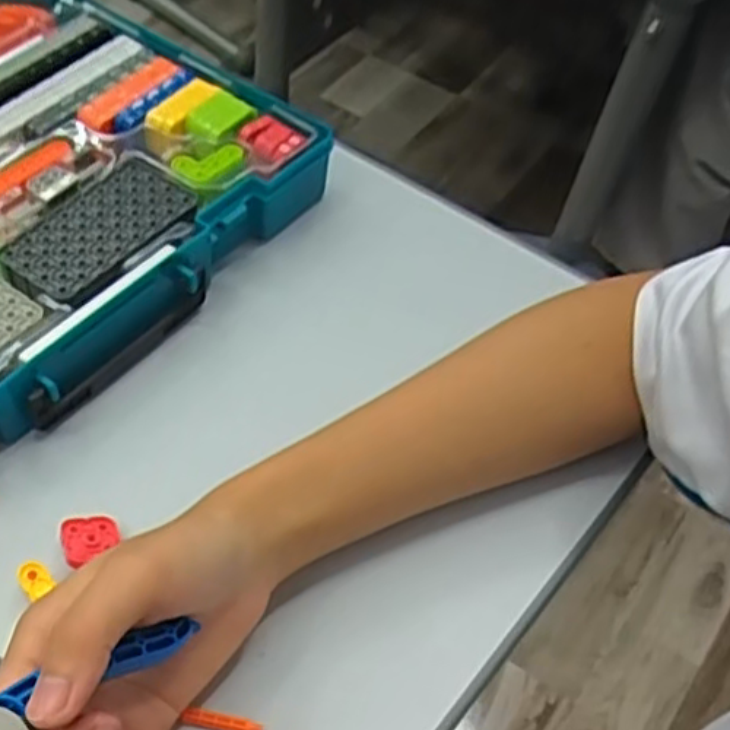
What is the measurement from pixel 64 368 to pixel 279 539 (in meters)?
0.148

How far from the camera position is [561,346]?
409mm

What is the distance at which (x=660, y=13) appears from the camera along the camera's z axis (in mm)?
1041

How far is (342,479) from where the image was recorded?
0.360 meters

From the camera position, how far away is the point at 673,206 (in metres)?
1.254

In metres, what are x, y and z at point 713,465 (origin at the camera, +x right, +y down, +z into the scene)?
(0.142, 0.044, 0.379)

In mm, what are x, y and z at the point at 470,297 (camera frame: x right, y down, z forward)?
(58, -34, 532)

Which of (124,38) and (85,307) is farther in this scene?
(124,38)

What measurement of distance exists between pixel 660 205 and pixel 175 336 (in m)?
0.935

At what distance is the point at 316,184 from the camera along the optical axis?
537 millimetres

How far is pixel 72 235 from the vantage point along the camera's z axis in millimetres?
451

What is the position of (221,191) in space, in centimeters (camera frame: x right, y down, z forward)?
(-7.9, -8.8, 49.0)

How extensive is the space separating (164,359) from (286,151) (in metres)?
0.138

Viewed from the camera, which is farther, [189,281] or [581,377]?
[189,281]

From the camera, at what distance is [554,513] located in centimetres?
42.8

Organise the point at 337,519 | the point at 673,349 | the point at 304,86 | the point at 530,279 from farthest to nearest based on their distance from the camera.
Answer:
the point at 304,86, the point at 530,279, the point at 673,349, the point at 337,519

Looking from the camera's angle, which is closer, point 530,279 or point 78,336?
point 78,336

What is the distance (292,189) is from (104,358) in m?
0.150

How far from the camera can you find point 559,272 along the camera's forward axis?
1.771ft

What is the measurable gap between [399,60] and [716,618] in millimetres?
1177

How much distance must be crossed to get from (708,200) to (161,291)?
973 millimetres

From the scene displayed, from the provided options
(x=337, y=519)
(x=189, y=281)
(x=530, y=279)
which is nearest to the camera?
(x=337, y=519)

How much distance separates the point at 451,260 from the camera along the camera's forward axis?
1.733ft
